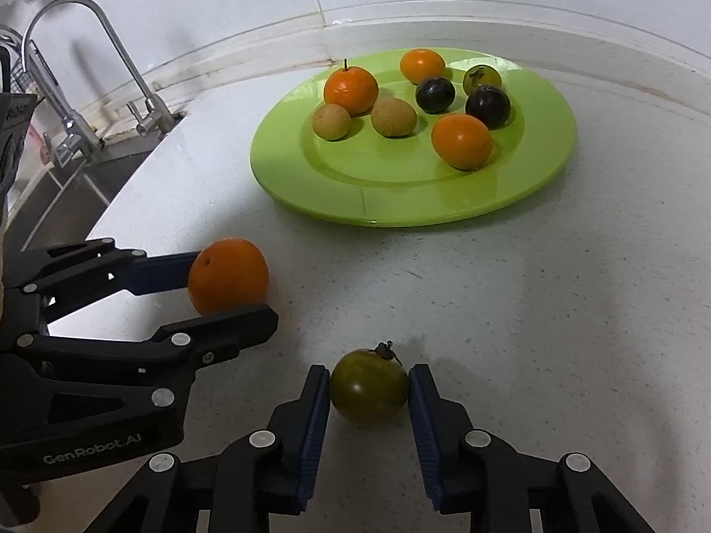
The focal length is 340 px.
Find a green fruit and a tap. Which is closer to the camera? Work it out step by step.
Green fruit: pixel (368, 393), depth ~ 10.8 cm
Tap: pixel (125, 56), depth ~ 25.9 cm
Depths: 10.8 < 25.9
Closer: green fruit
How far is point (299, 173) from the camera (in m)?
0.193
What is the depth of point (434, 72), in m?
0.223
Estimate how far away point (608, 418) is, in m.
0.102
